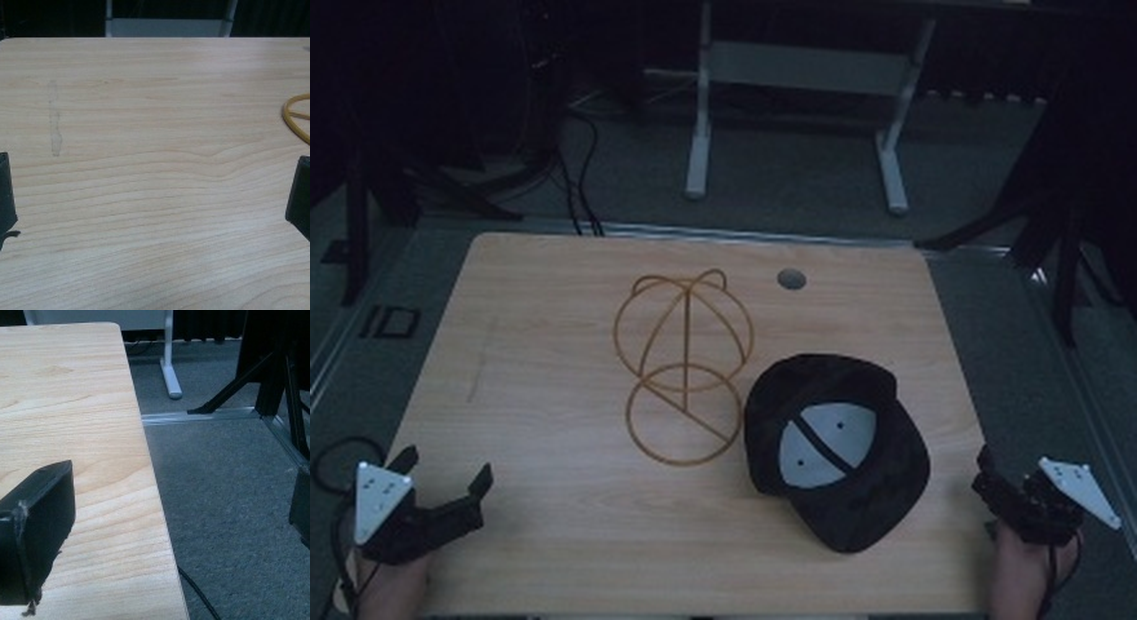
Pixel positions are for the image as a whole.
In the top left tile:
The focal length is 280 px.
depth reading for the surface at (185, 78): 14.5 inches
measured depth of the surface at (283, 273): 6.2 inches
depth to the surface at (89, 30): 62.8 inches
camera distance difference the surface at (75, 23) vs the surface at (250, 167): 50.6 inches
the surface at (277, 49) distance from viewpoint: 20.7 inches
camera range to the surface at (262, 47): 20.8 inches
